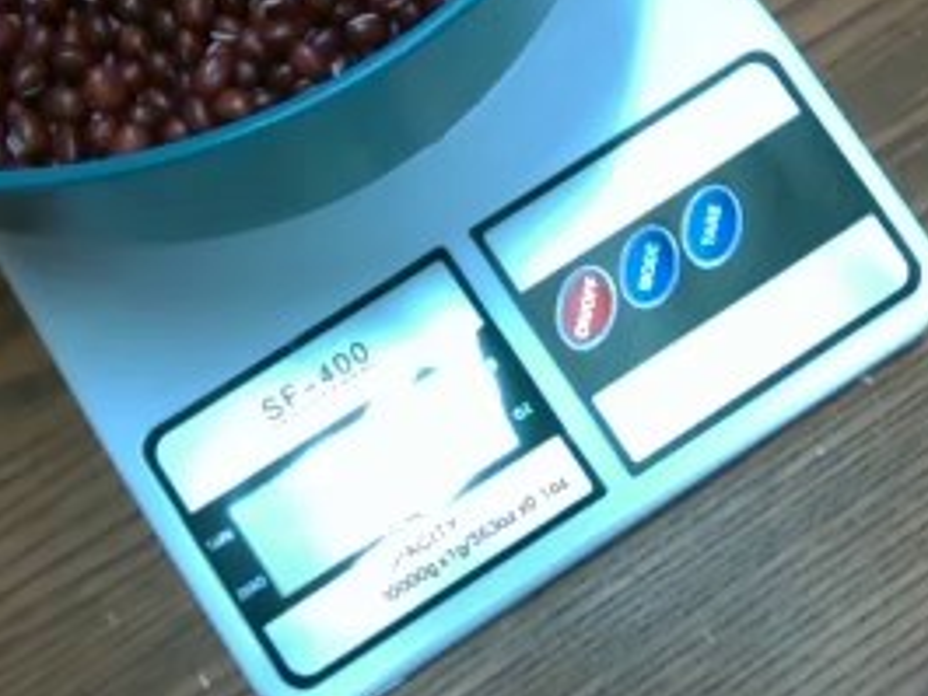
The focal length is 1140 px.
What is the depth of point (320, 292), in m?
0.21
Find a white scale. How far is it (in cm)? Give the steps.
Pixel: (411, 386)
Edge pixels: (137, 495), (811, 74)
Size in pixels = sqrt((811 - 137)**2 + (495 - 74)**2) = 795 px
Real size ~ 15.1 cm
Distance from the camera = focal length * real size / size in pixels = 1140 * 15.1 / 795 = 21.7 cm
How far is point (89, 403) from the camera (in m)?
0.21
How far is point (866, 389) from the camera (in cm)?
22.6
